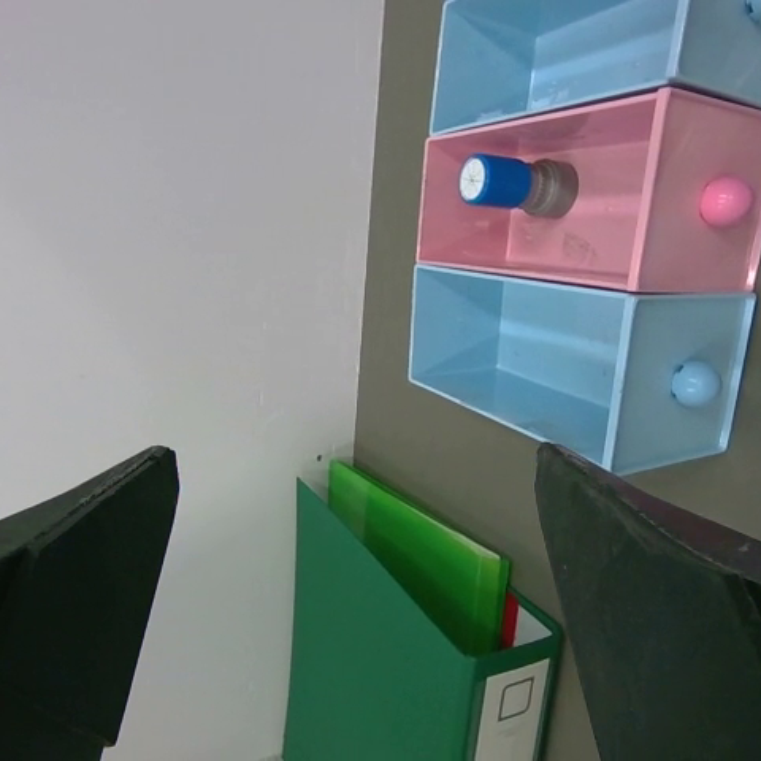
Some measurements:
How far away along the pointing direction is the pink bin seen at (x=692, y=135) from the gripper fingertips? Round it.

About 14 cm

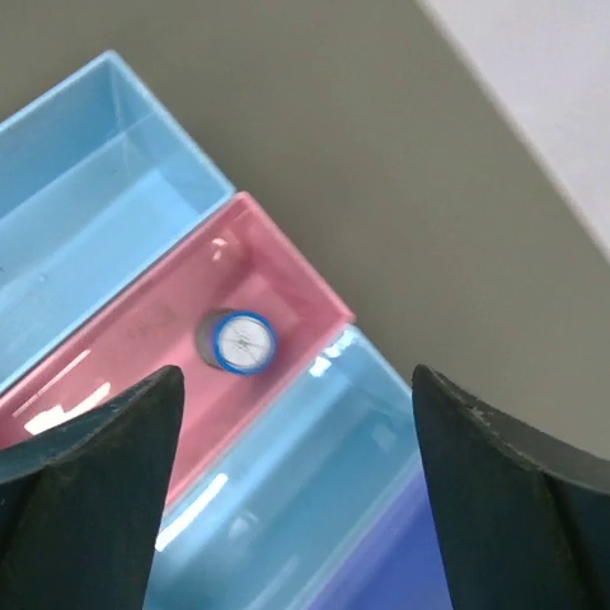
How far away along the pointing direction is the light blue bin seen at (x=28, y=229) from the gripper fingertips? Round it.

About 11 cm

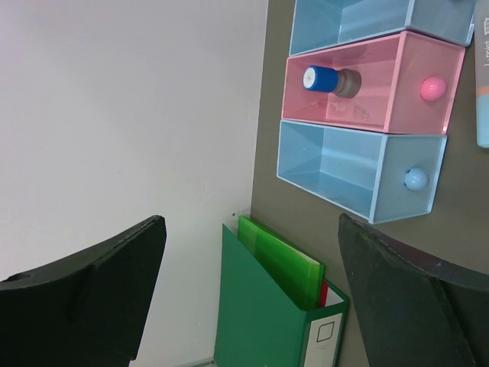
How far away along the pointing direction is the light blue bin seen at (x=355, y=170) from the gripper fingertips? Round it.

About 16 cm

